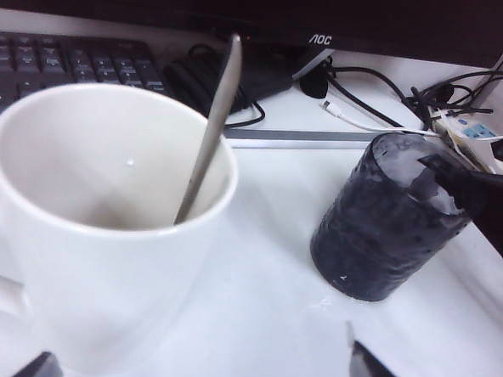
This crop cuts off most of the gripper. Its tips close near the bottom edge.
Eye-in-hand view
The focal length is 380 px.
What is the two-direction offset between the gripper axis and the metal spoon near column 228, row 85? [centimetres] Right by 0.5 cm, up by 5.0 cm
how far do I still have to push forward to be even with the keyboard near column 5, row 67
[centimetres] Approx. 25.9 cm
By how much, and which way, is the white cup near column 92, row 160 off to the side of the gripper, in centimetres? Left by 5.9 cm
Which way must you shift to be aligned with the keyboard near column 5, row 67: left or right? Left
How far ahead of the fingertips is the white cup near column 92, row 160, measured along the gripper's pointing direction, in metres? Approx. 0.101 m
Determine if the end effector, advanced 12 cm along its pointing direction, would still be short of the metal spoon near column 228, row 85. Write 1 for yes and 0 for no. 0
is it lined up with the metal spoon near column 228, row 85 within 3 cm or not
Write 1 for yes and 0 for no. 0
